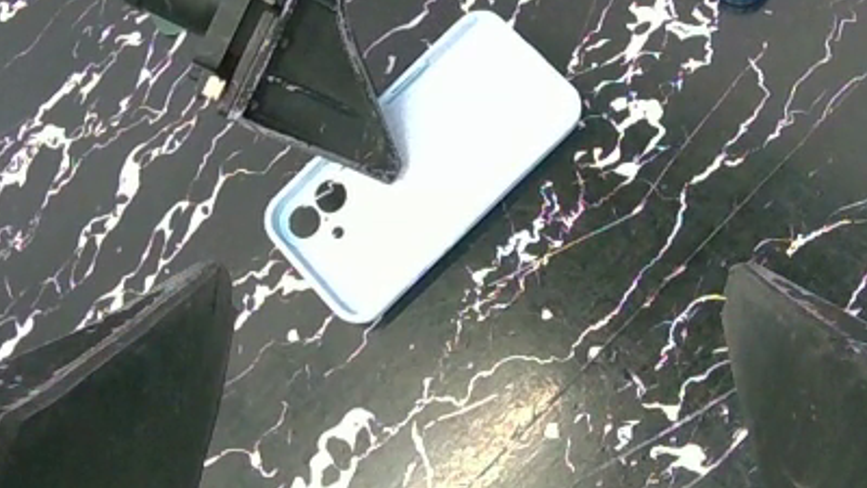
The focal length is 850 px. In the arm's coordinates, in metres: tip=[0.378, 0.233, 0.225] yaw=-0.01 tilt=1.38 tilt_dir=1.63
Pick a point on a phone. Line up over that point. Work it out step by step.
Phone: pixel (480, 109)
Going straight down, the gripper lands at: (662, 468)
Gap right in the image: about -0.070 m
Gap up in the image: about 0.170 m
Image right, in the arm's axes = (cos(yaw), sin(yaw)) = (cos(-0.01), sin(-0.01)) = (1.000, -0.010)
Image up, in the arm's axes = (-sin(yaw), cos(yaw)) = (0.010, 1.000)
Move = gap right * image right + gap up * image up = -0.070 * (1.000, -0.010) + 0.170 * (0.010, 1.000) = (-0.068, 0.171) m
Goal = tip + move = (0.378, 0.233) + (-0.068, 0.171) = (0.310, 0.404) m
Length of the move = sqrt((-0.068)^2 + 0.171^2) = 0.184 m
Lined up before the move (within 0.02 m)? 0.184 >= 0.02, so no
